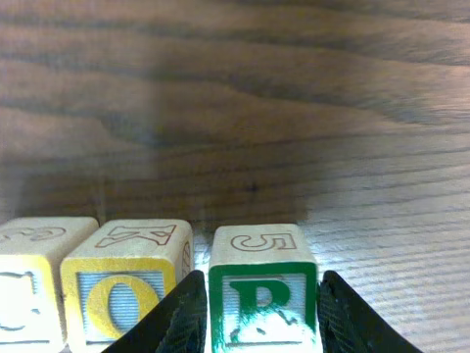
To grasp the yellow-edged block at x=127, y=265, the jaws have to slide left.
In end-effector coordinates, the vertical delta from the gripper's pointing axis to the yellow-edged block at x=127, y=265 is 15 millimetres up.
